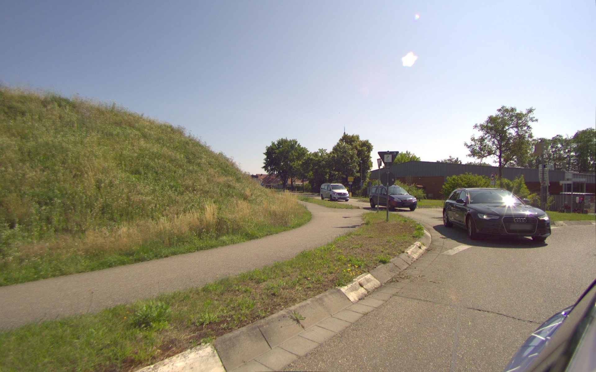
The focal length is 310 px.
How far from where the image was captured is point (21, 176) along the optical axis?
7946 millimetres

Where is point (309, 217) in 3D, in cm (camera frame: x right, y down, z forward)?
(73, 157, 1447)

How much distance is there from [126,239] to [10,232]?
2.13 meters

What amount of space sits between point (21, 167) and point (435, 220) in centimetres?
1454

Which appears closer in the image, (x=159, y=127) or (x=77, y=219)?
(x=77, y=219)

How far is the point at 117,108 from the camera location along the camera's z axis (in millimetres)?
14125

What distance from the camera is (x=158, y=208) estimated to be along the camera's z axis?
9.07m

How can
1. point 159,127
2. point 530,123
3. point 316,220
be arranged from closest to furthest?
1. point 316,220
2. point 159,127
3. point 530,123

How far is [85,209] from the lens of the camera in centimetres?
785

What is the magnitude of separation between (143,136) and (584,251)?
48.6 ft

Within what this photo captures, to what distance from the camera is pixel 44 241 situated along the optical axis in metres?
6.21

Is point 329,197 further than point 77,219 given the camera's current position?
Yes

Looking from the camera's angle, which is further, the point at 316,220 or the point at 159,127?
the point at 159,127

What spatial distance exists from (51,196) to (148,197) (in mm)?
2256

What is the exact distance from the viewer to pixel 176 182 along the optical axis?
1092cm

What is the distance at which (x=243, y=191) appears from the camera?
46.8ft

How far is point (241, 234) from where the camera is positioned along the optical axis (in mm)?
8769

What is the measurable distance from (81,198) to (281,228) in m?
5.89

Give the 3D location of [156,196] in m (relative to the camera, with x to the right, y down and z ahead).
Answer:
(-4.18, 0.40, 9.39)

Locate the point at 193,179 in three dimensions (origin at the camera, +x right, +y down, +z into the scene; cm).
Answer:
(-387, -12, 1191)

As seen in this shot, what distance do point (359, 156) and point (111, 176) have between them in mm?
50507

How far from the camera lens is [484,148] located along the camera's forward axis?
17.0m

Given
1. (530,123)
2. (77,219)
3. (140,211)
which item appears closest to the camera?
(77,219)
